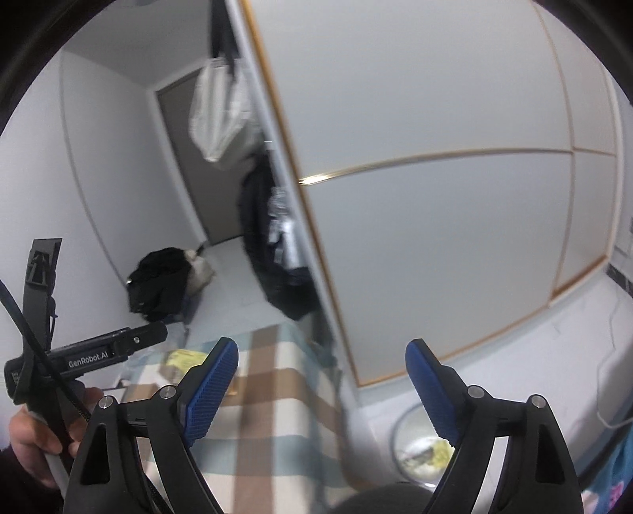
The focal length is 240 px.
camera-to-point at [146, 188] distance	162.9 cm.
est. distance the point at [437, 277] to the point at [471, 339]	30.4 cm.
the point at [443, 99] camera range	29.6 cm.
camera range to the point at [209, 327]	129.2 cm.
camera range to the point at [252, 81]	26.7 cm.
